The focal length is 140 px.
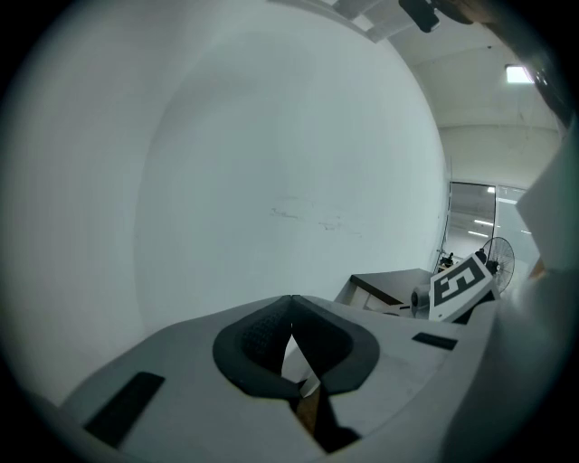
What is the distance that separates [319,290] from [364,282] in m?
0.16

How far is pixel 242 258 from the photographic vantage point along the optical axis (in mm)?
263

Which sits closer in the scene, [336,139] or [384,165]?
[336,139]

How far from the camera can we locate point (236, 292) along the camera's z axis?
0.877 ft

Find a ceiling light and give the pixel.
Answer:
(519, 75)

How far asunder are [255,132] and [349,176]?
265 mm

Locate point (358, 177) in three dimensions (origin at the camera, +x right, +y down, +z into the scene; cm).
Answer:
(20.4, -15.8, 36.4)

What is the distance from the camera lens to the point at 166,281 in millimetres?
199

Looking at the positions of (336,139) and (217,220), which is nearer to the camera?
(217,220)

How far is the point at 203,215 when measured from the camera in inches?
8.52

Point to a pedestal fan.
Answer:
(498, 261)

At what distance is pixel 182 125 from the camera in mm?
160

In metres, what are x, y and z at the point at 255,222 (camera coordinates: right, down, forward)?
(-0.067, -0.018, 0.264)

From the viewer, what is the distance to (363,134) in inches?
13.38

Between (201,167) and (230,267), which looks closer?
(201,167)

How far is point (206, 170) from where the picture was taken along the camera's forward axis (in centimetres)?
20.1

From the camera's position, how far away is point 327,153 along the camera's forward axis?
0.30m

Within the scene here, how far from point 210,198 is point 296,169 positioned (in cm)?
18.0

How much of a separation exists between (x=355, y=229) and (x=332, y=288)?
0.20 m
